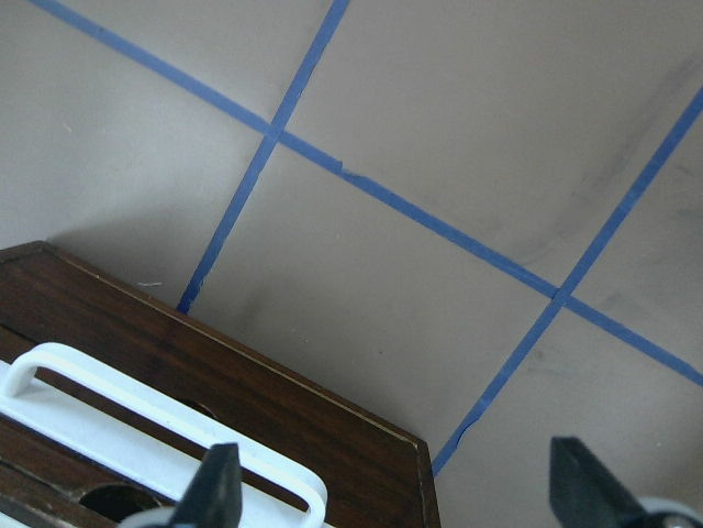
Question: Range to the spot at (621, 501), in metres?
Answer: 0.111 m.

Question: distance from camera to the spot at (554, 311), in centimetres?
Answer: 38.4 cm.

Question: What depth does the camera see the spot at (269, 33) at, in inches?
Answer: 13.8 in.

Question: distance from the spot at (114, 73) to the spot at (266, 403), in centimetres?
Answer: 25.8 cm.

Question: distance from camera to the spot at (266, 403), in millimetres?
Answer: 352 mm.

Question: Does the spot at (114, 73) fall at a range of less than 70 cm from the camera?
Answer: Yes.

